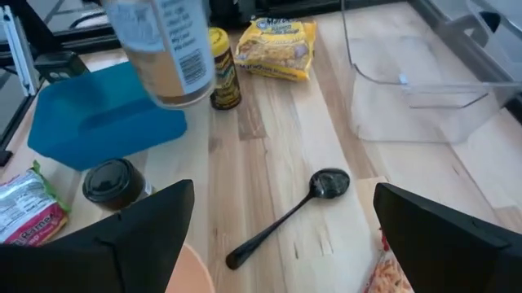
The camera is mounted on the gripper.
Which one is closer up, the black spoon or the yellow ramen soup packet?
black spoon
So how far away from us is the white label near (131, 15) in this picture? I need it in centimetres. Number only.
14.3
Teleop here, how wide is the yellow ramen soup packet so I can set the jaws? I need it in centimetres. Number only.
12.6
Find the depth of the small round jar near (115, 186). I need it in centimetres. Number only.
22.2
